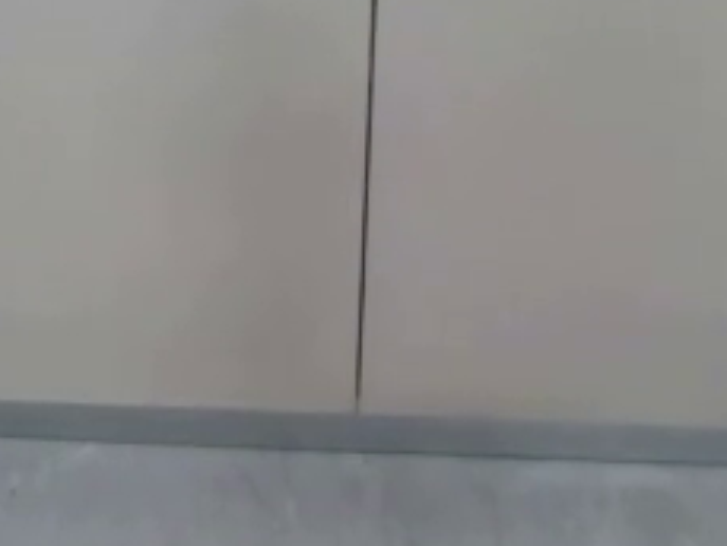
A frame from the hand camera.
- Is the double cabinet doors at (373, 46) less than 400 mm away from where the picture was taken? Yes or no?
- no
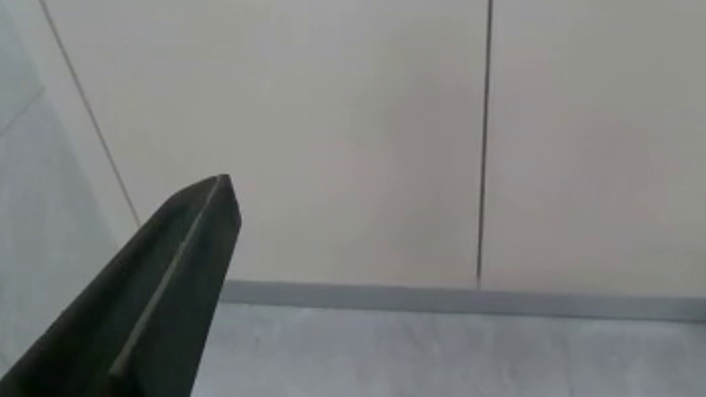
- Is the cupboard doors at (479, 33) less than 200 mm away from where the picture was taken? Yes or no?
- no
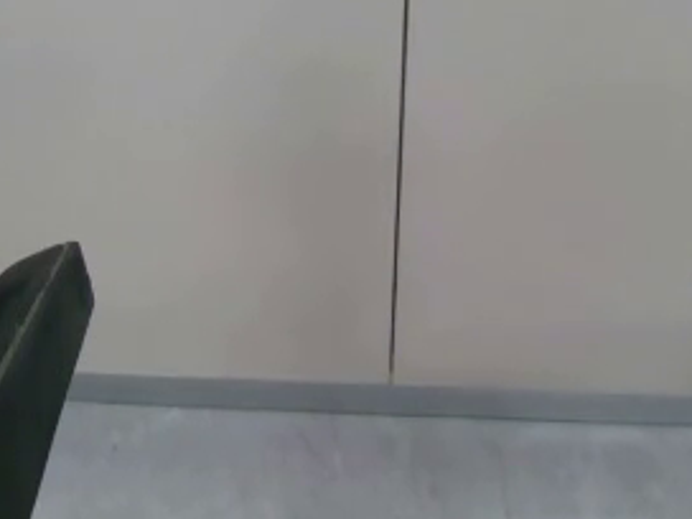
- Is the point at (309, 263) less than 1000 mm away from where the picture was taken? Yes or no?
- yes
